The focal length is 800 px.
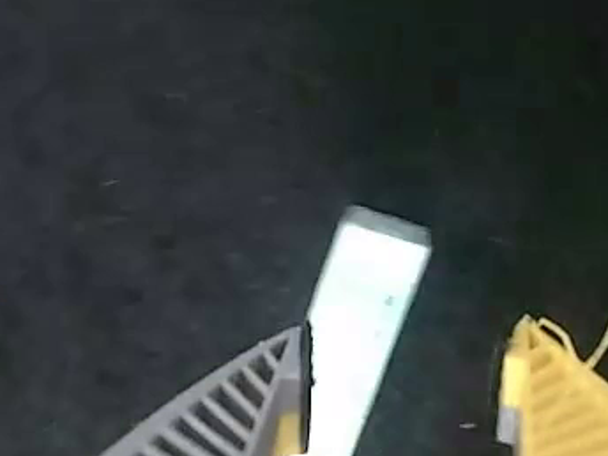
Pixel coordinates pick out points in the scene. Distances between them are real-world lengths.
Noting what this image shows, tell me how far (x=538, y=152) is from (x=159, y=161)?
3.00 inches

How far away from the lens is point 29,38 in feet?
0.541

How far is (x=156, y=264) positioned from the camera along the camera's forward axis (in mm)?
172

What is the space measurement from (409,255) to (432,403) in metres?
0.038

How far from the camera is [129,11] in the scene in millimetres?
161

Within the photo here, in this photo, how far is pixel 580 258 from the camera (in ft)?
0.518

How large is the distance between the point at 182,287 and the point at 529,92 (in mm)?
81

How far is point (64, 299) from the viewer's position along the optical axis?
0.579ft

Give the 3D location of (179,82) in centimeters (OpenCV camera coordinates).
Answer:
(-2.5, -2.9, 16.2)

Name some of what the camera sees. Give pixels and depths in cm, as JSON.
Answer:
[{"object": "white rectangular block", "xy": [361, 336], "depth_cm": 15.4}]

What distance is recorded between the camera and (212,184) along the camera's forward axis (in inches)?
6.54

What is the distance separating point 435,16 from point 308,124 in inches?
1.28

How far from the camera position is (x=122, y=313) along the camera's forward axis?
175 millimetres

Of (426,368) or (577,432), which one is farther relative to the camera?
(426,368)

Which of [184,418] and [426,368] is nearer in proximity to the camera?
[184,418]

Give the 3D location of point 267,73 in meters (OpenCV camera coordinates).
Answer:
(-0.007, -0.031, 0.159)

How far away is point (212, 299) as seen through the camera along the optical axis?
171 millimetres
